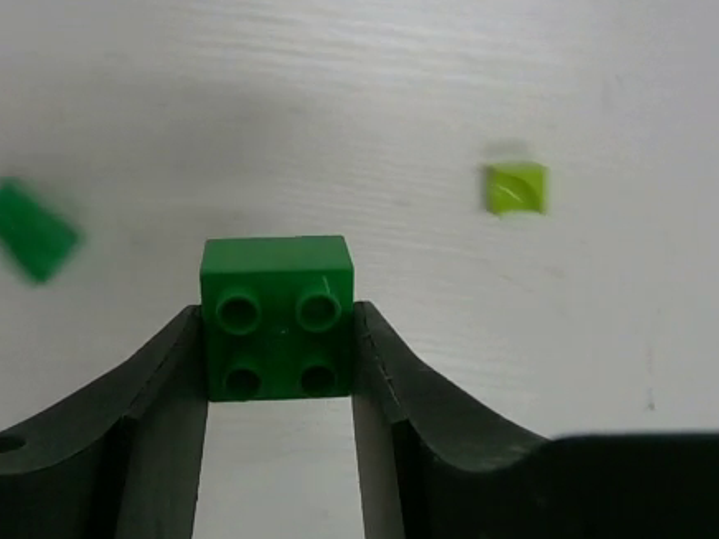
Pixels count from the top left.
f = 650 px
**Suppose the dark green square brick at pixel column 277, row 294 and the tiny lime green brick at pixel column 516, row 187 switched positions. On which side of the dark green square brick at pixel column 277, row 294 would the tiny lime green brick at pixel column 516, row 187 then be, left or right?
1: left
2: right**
1

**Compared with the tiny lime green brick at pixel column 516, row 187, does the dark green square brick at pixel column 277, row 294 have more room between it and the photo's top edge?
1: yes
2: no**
1

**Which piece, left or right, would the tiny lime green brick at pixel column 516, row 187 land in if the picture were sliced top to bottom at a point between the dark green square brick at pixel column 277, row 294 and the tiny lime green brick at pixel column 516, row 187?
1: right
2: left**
1

